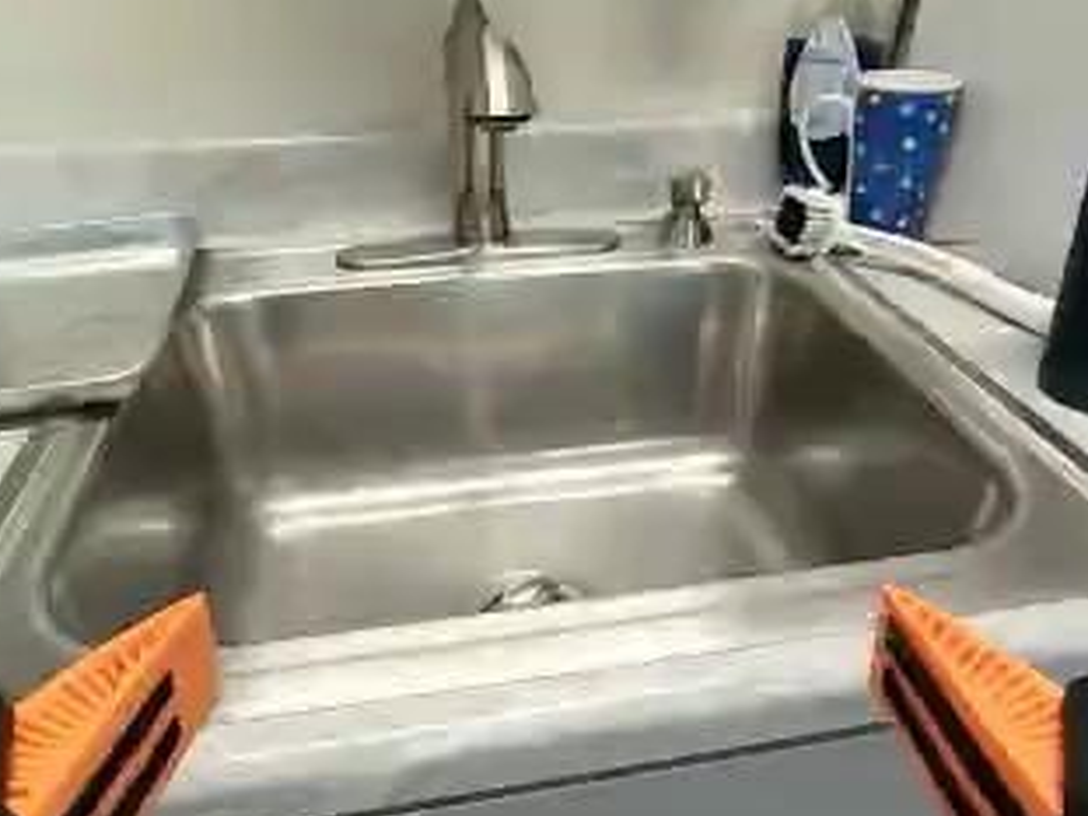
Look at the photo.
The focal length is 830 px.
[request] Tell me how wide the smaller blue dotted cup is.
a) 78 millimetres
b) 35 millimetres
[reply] a)
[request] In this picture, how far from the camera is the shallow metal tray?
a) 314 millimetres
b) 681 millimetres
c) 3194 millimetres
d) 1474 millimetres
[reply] b)
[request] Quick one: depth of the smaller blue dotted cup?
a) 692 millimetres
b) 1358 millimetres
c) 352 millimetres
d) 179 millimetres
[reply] a)
